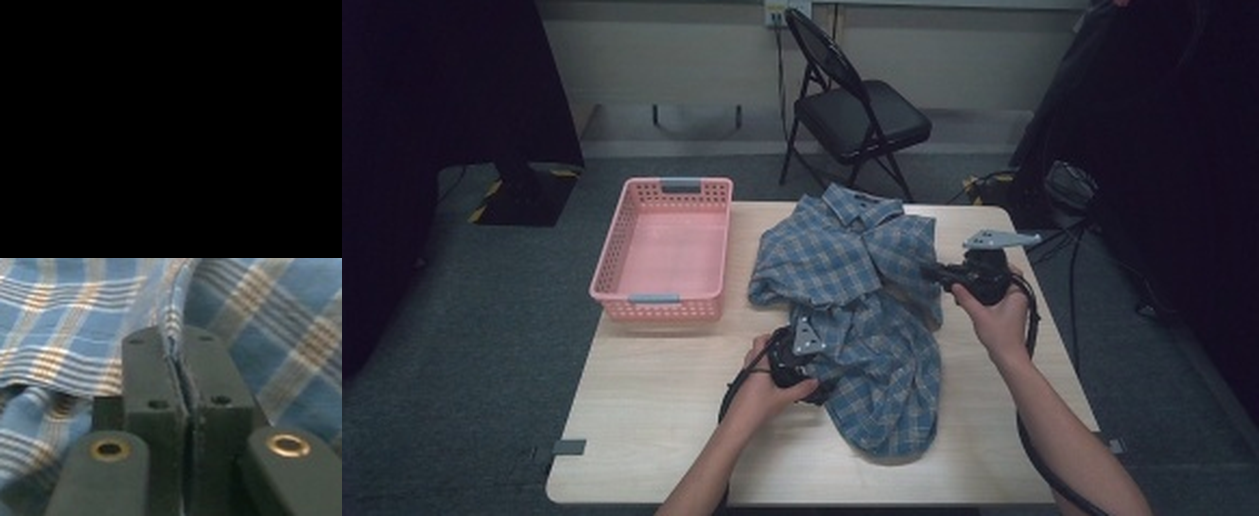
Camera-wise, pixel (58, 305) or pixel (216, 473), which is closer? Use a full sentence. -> In the depth comparison of pixel (58, 305) and pixel (216, 473), the closer one is pixel (216, 473).
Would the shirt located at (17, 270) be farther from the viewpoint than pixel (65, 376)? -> Yep.
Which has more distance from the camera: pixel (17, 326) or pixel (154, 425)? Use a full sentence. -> Of pixel (154, 425) and pixel (17, 326), the one with the larger depth is pixel (17, 326).
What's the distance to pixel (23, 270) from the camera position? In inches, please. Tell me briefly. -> The scene depth at pixel (23, 270) is 10.2 inches.
